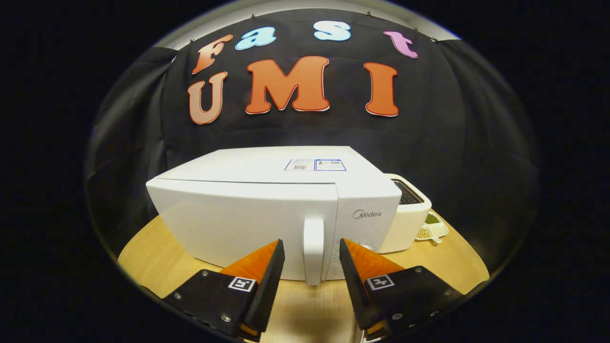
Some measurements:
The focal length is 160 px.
The white appliance at pixel 405,214 lies at roughly 24.6 centimetres from the camera.
From where the picture was taken, the small white dish at pixel 433,229 is about 33.2 centimetres away.
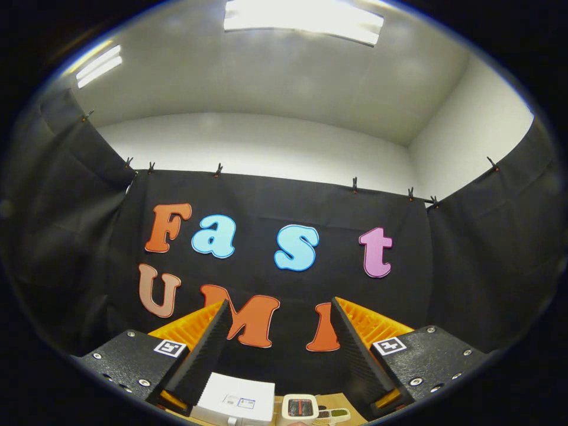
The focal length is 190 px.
The spot at 413,182 lies at roughly 194.3 centimetres from the camera.
From where the picture was taken, the spot at 286,219 is about 87.3 centimetres away.
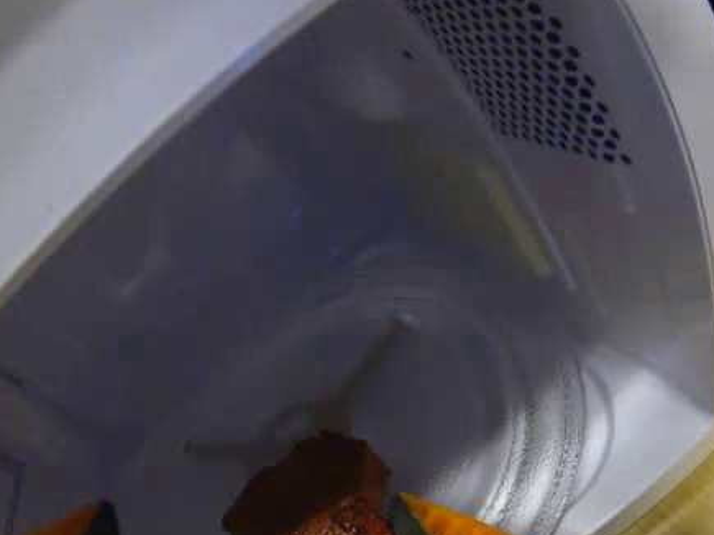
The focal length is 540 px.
The spot at 91,466 lies at roughly 27.2 centimetres from the camera.
From where the picture was taken, the spot at 199,383 is about 30.2 centimetres away.
